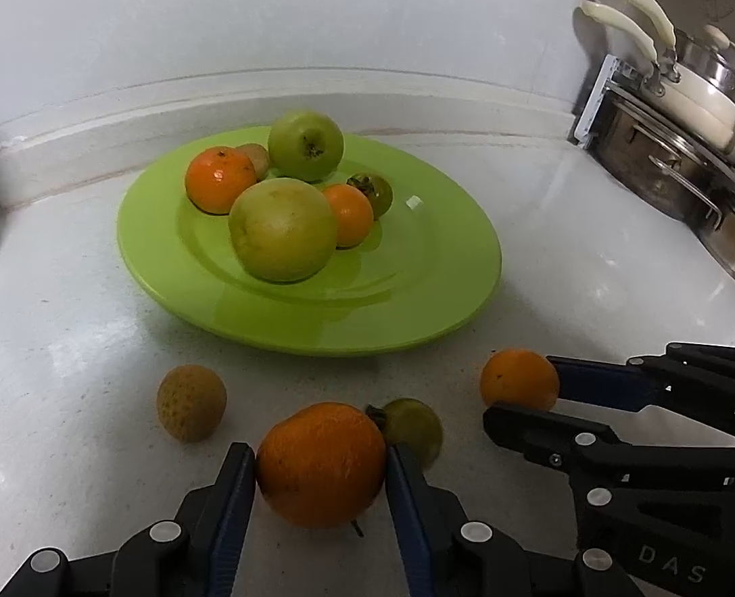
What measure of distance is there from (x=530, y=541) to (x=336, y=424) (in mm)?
103

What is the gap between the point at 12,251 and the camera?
0.617ft

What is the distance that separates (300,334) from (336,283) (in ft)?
0.164

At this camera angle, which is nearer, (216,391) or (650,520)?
(650,520)

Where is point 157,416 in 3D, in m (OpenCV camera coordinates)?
(-0.082, 0.045, 0.144)

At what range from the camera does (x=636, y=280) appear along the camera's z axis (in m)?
0.315

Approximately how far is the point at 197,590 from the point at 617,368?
168 millimetres

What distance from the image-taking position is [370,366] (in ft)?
0.607

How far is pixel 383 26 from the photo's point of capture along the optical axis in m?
0.321

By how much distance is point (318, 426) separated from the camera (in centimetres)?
10.9

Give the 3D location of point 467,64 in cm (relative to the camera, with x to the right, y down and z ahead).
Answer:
(11.7, -26.3, 40.5)

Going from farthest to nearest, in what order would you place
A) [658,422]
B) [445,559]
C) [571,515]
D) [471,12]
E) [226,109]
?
[471,12]
[226,109]
[658,422]
[571,515]
[445,559]

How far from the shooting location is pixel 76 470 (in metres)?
0.118

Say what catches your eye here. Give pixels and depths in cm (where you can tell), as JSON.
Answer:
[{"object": "large orange", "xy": [320, 464], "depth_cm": 10.2}, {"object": "brown round fruit", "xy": [192, 403], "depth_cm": 13.0}, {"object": "green plate", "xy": [162, 268], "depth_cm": 17.8}, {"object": "large yellow-green fruit", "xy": [283, 230], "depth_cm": 17.6}, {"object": "green apple", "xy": [305, 146], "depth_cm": 25.2}, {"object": "rack", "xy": [675, 134]}]

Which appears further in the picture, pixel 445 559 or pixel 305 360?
pixel 305 360

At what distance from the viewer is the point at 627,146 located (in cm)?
49.2

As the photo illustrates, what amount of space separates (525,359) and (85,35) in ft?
1.058

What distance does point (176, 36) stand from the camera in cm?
23.3
